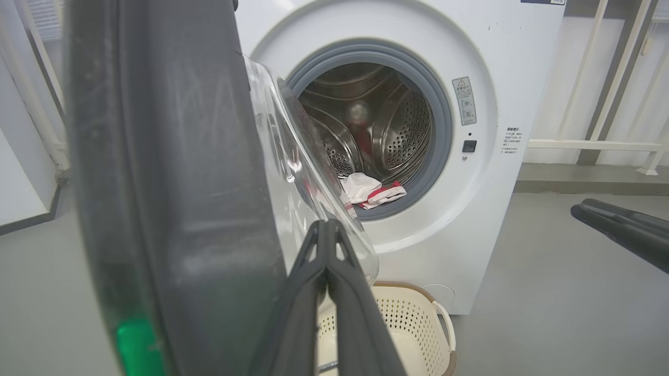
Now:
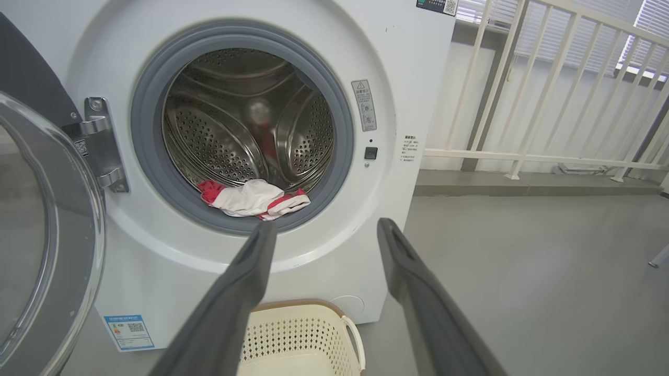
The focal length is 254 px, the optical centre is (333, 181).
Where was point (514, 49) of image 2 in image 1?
[651, 15]
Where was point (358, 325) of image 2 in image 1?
[449, 314]
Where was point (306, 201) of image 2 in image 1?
[402, 192]
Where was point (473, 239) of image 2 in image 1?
[589, 243]
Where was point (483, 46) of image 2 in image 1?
[607, 16]
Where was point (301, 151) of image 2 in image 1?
[394, 147]
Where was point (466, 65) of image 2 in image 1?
[585, 40]
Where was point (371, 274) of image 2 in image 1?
[466, 266]
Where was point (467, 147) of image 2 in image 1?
[586, 136]
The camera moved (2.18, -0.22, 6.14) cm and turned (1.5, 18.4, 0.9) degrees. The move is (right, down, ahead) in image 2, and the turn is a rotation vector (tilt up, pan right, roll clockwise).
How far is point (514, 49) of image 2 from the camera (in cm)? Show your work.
Same point in image 1: (651, 15)
Lens distortion: too large to triangulate
Depth ~ 116.6 cm
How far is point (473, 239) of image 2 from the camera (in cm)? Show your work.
Same point in image 1: (589, 243)
Lens distortion: too large to triangulate
Depth ~ 97.4 cm
